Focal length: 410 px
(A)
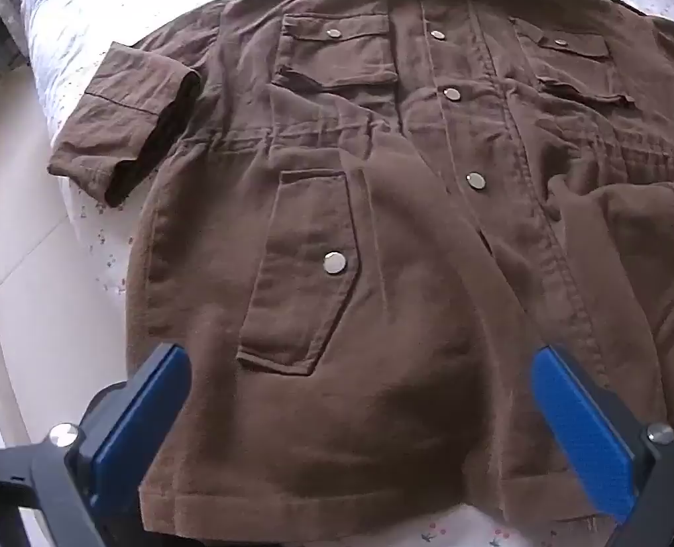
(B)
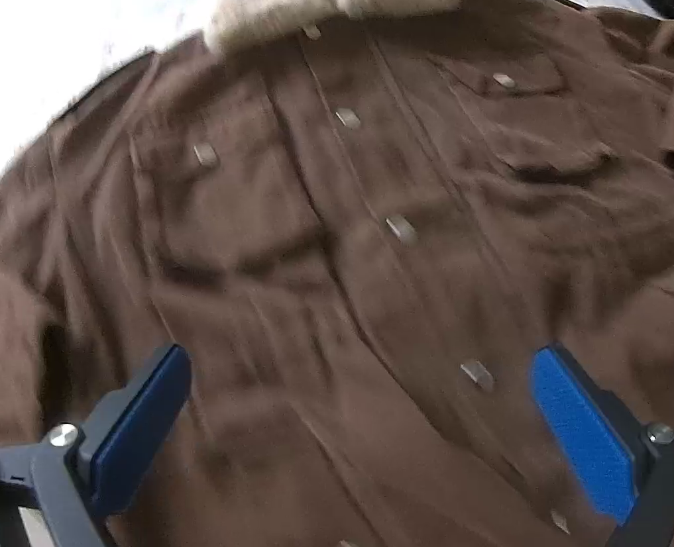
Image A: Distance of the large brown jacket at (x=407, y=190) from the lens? 24.8 cm.
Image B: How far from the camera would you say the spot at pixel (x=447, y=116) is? 28.9 cm.
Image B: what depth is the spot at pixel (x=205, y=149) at 29.0 cm.
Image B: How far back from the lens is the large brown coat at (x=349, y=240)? 25.8 cm.
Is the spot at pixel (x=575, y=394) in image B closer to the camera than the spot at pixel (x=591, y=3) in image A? Yes.
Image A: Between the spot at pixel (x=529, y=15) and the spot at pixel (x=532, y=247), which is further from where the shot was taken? The spot at pixel (x=529, y=15).
